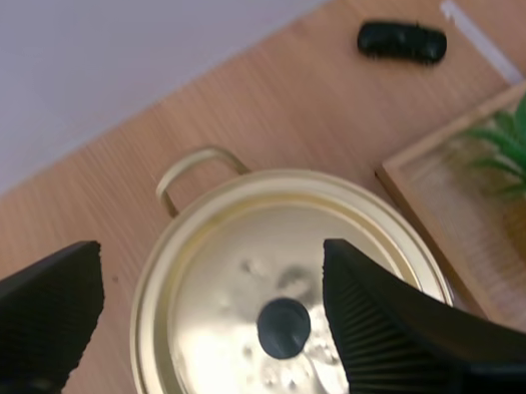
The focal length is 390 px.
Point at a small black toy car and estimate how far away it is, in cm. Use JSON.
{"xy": [417, 43], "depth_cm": 29.7}
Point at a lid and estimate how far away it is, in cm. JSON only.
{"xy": [229, 324], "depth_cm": 21.2}
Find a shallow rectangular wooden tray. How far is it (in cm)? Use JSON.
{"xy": [477, 232], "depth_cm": 26.5}
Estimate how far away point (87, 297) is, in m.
0.105
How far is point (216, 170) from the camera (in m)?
0.312
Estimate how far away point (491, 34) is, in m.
0.309
